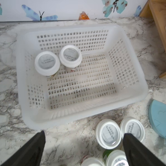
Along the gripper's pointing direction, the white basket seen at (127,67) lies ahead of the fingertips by 24 cm.
